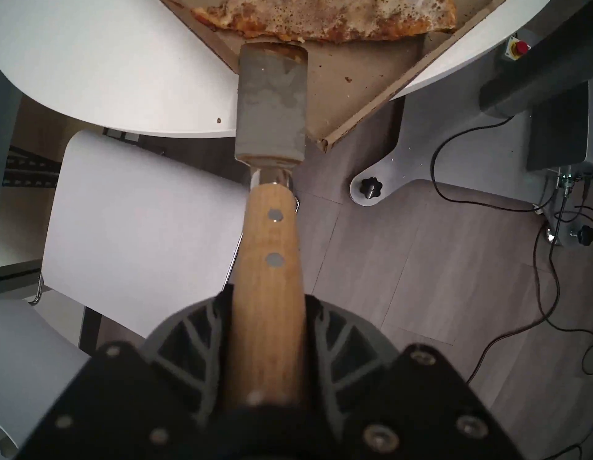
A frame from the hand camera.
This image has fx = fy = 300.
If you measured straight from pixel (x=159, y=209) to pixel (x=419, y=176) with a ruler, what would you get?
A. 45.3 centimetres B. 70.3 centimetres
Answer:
B
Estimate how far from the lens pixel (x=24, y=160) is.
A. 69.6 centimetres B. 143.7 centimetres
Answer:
A
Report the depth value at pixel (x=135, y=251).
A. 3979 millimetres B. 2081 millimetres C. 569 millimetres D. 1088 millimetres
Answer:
C
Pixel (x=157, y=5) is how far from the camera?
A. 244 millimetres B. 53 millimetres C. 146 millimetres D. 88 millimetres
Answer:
A
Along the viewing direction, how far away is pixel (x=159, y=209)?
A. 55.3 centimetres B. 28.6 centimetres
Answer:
A
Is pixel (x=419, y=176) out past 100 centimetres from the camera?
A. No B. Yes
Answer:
A
